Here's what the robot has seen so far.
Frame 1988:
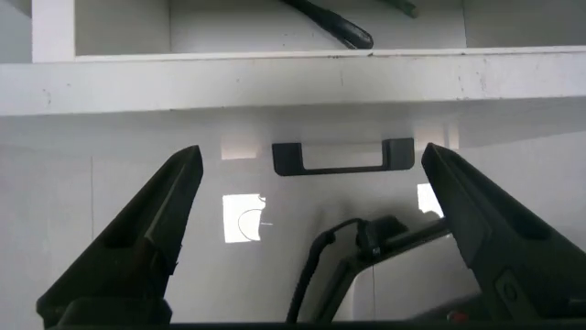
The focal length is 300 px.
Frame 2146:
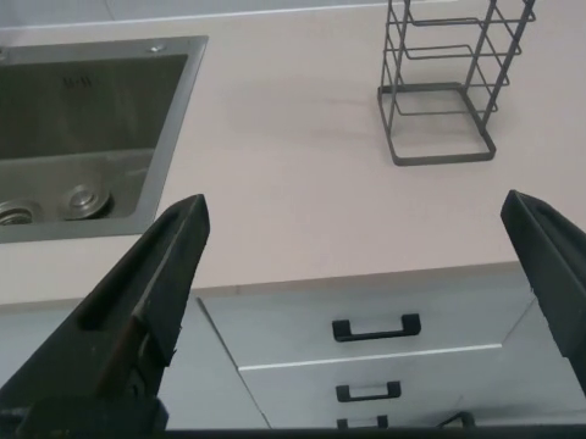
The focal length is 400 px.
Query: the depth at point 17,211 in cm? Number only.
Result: 72.2
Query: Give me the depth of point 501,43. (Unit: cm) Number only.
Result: 64.0
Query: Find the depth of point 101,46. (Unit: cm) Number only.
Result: 70.8
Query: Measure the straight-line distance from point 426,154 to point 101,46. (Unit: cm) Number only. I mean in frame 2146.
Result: 58.5
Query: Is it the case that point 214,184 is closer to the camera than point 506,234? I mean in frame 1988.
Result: no
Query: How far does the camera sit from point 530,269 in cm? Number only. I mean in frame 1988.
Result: 7.0
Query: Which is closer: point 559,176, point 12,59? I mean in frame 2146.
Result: point 559,176
